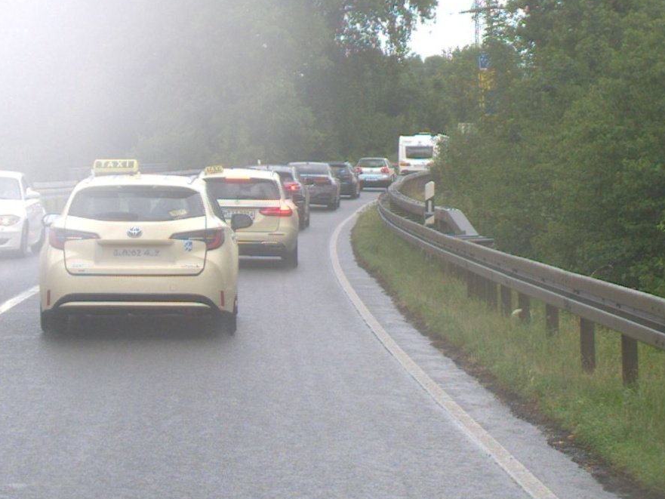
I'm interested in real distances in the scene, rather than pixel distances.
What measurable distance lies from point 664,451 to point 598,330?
8.68 meters

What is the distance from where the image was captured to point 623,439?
44.6 ft

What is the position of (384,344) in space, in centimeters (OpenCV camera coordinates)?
(44, 80, 2214)

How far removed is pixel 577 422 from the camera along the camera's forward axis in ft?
49.8

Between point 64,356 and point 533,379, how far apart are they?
4.48 m

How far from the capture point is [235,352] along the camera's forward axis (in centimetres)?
2109

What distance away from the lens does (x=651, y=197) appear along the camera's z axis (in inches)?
1002

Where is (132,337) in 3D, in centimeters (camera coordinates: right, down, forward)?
(-176, 77, 2268)

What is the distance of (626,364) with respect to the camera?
1913 cm

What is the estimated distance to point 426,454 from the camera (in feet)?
45.5

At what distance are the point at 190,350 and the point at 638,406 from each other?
6318 mm

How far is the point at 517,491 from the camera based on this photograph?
12.3 metres

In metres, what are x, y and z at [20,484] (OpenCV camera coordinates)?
(-1.49, 1.12, 12.34)

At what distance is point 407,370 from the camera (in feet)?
63.9

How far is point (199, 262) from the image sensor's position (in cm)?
2209

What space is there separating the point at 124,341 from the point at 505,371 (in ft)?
14.8
